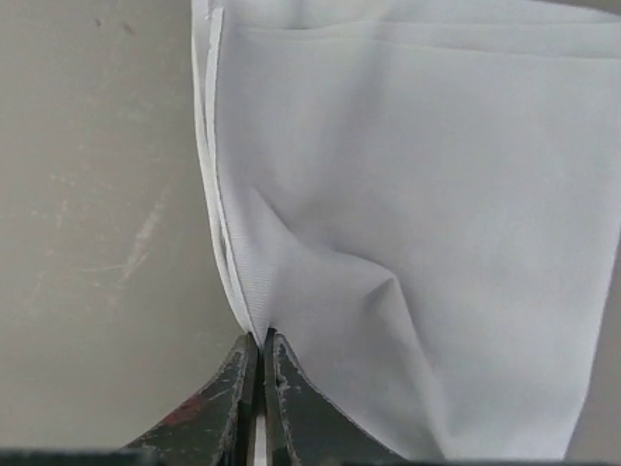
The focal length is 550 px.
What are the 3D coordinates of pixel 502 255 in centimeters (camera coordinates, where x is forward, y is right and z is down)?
(18.9, 6.4, 0.8)

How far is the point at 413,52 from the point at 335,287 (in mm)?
77

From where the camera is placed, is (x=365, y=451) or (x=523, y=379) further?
(x=523, y=379)

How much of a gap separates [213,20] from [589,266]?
0.146 metres

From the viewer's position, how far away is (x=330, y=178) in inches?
6.95

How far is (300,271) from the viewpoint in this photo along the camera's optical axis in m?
0.182

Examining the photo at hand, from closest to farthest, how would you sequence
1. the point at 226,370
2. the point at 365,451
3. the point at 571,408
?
the point at 365,451 → the point at 226,370 → the point at 571,408

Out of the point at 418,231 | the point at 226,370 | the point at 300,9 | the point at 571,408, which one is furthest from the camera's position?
the point at 571,408

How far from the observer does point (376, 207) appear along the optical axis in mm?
181

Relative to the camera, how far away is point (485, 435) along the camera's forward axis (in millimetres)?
207

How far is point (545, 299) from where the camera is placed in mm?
194

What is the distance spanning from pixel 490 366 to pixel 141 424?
128 millimetres

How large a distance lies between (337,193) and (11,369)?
0.415 ft

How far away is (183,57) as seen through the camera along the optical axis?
0.163 metres

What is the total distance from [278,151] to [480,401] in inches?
4.66

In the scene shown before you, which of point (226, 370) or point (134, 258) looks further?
point (134, 258)

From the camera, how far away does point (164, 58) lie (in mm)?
162

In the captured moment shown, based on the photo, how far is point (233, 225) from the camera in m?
0.176

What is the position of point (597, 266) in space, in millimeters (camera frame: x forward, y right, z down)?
(193, 98, 12)

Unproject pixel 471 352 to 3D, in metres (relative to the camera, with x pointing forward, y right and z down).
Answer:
(0.198, 0.057, 0.043)

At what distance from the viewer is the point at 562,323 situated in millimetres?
197

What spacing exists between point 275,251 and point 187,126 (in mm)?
48

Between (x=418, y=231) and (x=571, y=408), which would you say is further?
(x=571, y=408)
